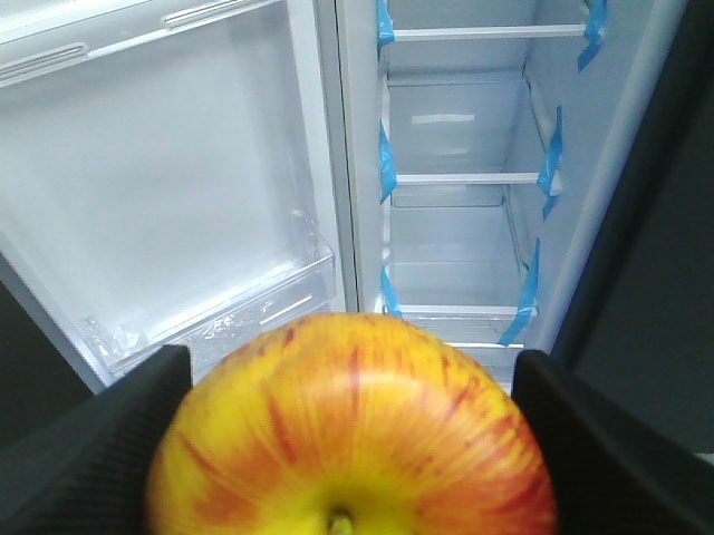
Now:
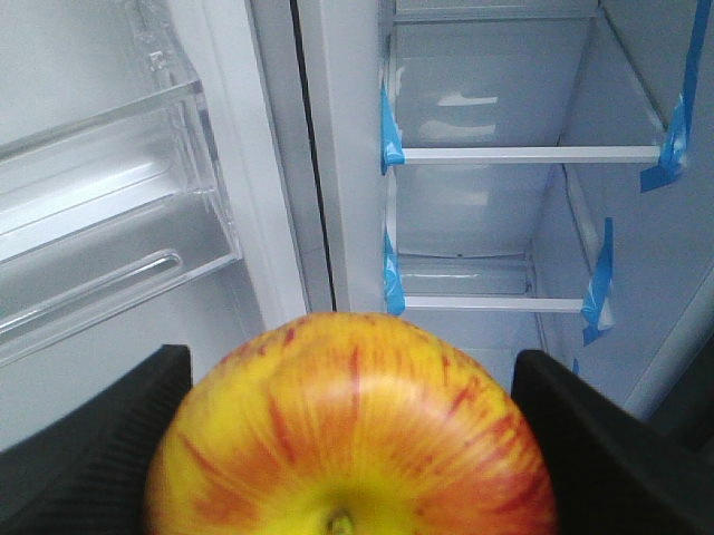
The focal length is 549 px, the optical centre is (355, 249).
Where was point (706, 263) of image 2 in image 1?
[616, 102]
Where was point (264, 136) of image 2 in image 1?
out of view
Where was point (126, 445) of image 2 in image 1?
on the gripper
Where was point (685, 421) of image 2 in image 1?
[612, 245]
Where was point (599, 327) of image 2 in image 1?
[551, 192]
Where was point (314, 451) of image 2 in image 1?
moved
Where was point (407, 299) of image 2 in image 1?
[398, 177]
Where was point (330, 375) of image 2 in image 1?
moved
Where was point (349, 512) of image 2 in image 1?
moved
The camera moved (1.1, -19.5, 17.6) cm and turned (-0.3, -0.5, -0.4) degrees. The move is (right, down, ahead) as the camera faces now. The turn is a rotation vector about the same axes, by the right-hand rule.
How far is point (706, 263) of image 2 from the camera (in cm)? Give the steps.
Same point in image 1: (616, 102)
Lens distortion: small
Corrected for the turn = (616, 102) rotated by (0.3, 0.5, 0.4) degrees = (623, 100)
Disparity in y = 100 - 263 = -163 px
Pixels from centre = 100 - 249 = -149 px
Depth = (focal length * move down - pixels from centre * move ahead) / disparity = (549 * (-19.5) - (-149) * 17.6) / (-163) = (-10705.5 - (-2622.4)) / (-163) = -8083.1 / (-163) = 49.6 cm
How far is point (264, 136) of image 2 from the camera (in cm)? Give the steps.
Same point in image 1: out of view, so can't triangulate
Depth by eye ~ 29.1 cm
